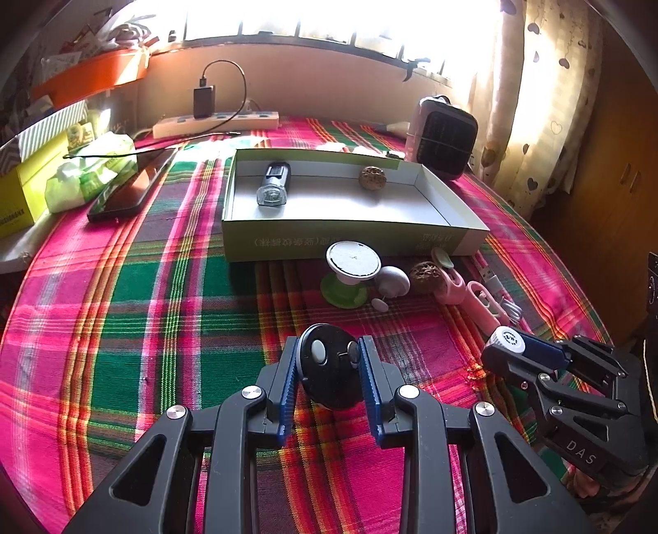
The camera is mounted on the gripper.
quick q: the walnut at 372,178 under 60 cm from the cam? yes
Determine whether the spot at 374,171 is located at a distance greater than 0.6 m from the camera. no
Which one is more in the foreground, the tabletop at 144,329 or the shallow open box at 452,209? the tabletop
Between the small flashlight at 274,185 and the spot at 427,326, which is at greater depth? the small flashlight at 274,185
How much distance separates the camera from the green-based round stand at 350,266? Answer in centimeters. roughly 14.8 cm
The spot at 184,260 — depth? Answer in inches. roughly 6.6 in
